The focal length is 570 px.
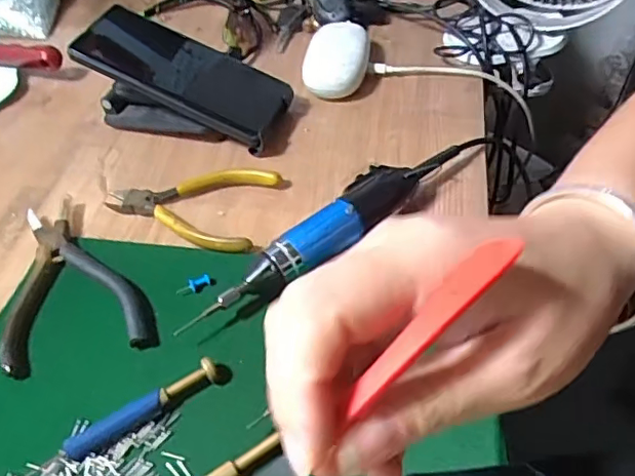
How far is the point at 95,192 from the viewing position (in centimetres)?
44.9

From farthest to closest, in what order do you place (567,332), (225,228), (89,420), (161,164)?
(161,164), (225,228), (89,420), (567,332)

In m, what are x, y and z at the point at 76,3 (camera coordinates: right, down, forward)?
(-0.282, -0.274, 0.669)

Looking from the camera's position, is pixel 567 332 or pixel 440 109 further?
pixel 440 109

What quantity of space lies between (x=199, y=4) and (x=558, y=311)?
581 millimetres

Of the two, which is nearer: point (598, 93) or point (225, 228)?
point (225, 228)

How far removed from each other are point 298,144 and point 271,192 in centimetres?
5.6

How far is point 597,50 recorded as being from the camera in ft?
3.966

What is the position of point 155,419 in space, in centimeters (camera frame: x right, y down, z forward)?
(-8.9, 10.0, 31.5)

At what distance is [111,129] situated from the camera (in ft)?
1.625

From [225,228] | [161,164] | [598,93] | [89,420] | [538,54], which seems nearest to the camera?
[89,420]

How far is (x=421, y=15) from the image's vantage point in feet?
1.884

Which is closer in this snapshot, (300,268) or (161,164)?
(300,268)

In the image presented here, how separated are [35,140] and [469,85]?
0.382 m

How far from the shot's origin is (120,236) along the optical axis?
1.356ft

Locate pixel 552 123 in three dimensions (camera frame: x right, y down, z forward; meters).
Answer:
(0.578, -0.282, 1.410)

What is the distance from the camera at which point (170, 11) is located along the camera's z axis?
2.063 ft

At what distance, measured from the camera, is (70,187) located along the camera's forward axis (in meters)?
0.456

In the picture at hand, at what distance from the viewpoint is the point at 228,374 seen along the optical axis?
330 mm

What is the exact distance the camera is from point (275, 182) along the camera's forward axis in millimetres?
428

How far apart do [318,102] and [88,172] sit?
20.1cm

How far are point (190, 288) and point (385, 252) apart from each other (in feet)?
0.829

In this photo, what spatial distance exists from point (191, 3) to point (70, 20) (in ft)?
0.461
